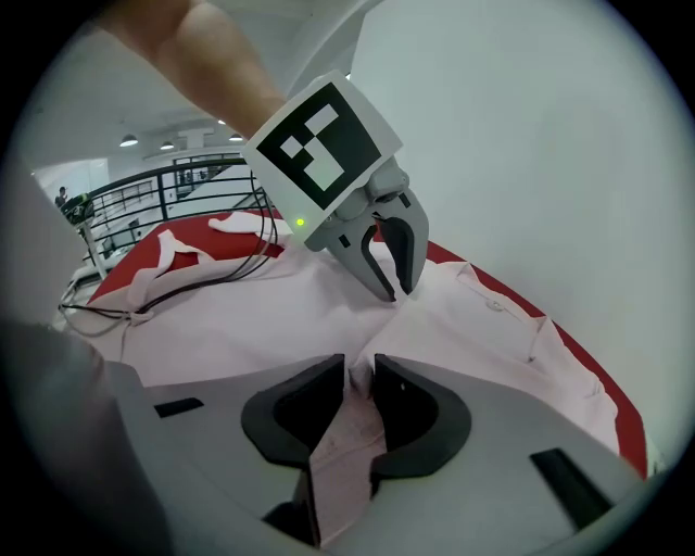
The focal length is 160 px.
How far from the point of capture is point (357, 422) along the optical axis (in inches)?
3.70

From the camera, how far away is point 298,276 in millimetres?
194

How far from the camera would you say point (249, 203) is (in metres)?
2.532

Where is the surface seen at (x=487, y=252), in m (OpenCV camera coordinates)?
(0.334, -0.062, 0.350)

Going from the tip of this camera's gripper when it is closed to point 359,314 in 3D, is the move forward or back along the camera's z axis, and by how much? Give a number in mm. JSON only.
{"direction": "forward", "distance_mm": 59}

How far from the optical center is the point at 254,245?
0.278 metres

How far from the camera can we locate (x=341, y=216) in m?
0.116

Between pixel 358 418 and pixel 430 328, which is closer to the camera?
pixel 358 418

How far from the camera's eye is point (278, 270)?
0.194 m

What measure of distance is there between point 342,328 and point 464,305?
18.7 cm

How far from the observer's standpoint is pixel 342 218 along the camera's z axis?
118 mm

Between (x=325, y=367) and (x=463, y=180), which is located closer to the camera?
(x=325, y=367)

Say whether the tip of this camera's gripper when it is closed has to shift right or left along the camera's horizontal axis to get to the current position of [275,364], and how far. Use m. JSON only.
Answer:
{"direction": "left", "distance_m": 0.058}

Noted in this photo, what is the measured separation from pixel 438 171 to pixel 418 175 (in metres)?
0.072

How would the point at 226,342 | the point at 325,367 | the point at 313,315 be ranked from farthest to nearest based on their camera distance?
the point at 313,315, the point at 226,342, the point at 325,367

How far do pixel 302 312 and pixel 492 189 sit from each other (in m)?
0.484

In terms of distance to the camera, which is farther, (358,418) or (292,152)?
(358,418)

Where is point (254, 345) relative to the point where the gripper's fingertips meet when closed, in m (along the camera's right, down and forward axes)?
(-0.081, 0.008, 0.019)

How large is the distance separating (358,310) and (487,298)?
0.245 meters

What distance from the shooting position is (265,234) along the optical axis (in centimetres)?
31.3

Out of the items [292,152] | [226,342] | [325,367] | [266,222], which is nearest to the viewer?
[292,152]

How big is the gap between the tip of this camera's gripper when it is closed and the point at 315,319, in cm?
5.4

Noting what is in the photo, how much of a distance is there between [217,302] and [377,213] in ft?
0.569

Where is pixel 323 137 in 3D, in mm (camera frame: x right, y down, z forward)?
(-16, -70, 67)

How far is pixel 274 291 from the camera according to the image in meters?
0.166

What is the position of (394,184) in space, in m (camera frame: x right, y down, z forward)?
(0.026, -0.060, 0.097)

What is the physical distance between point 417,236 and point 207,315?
0.208 meters
